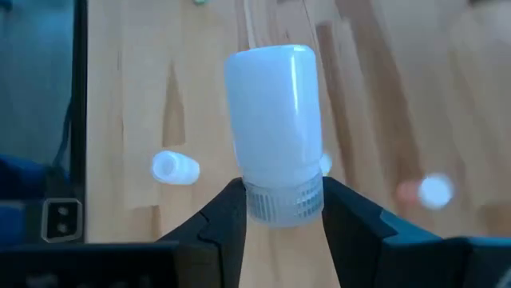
Query: To grasp the white-capped bottle at (270, 72), what opening width is needed?
Result: Approximately 0.033m.
Query: Compute the depth of the white-capped bottle at (270, 72) in camera coordinates.
Result: Looks like 0.085m.
Query: How long is it, the white-capped bottle at (270, 72)?
Result: About 0.063m.
